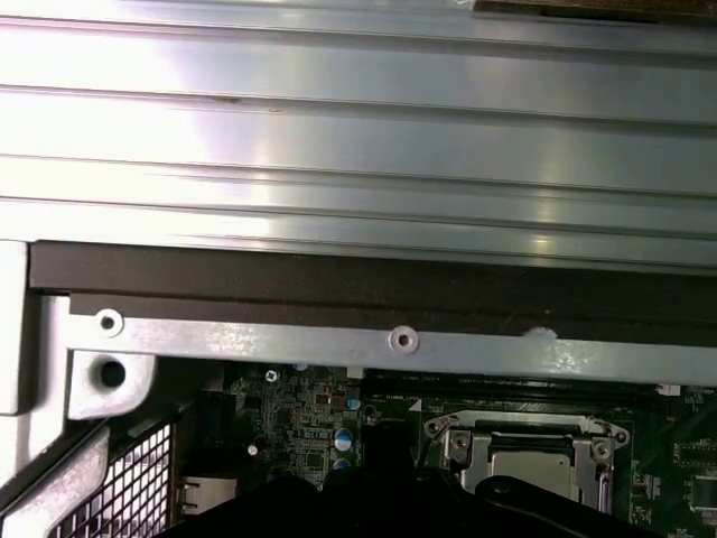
### From the camera, how far is the socket at column 527, row 454? Roughly is fine.
21 centimeters

### Looking at this photo, would you say pixel column 602, row 276 is nearer to the camera than pixel column 355, row 437? (yes/no)
yes

### Depth estimate for pixel column 263, row 252, please. Roughly is fine.
7 centimeters

### For this image, determine the depth of pixel column 54, row 521. Roughly is fine.
9 centimeters

